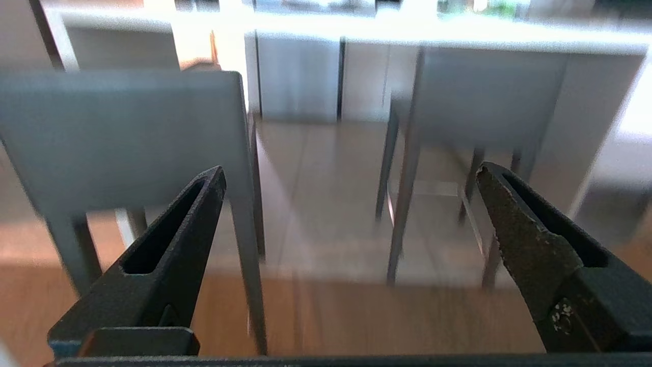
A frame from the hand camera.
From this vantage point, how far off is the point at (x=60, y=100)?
~47.3 centimeters
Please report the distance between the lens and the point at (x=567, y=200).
~104.4 centimeters
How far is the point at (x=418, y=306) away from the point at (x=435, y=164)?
~110.1 centimeters
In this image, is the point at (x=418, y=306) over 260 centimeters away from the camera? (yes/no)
no
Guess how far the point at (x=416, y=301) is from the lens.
~110.2 centimeters
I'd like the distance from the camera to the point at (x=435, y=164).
~198.8 centimeters
